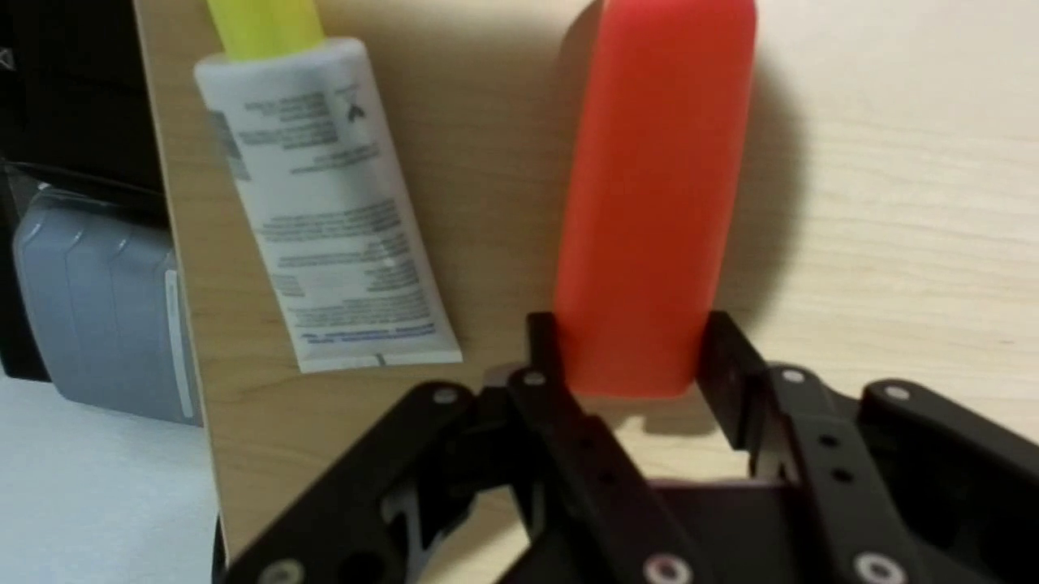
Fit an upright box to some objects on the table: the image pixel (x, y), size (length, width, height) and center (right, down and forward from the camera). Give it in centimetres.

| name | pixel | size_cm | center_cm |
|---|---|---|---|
| white tube | [305, 137] | [9.5, 4.7, 2.7] | [-4.9, -1.5, 16.3] |

